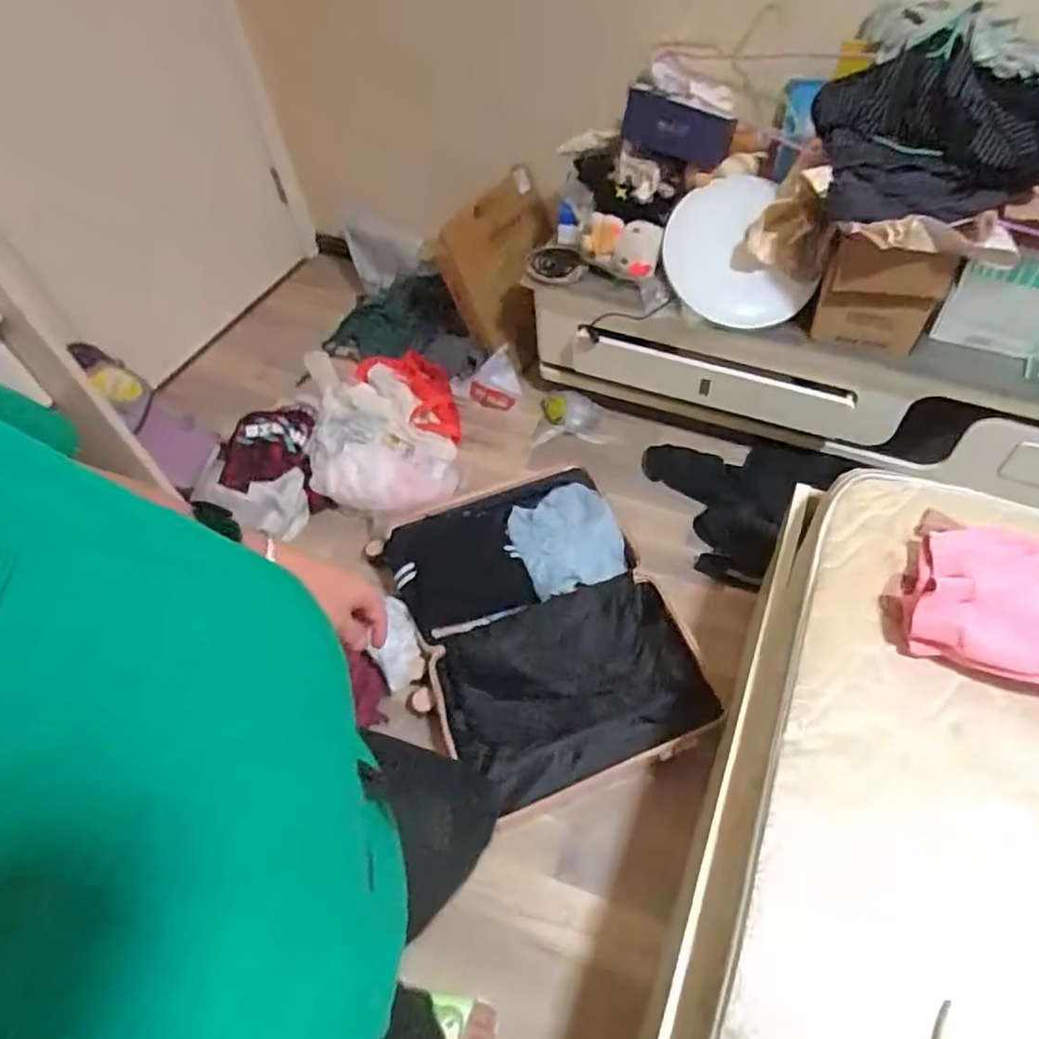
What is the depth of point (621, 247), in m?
1.527
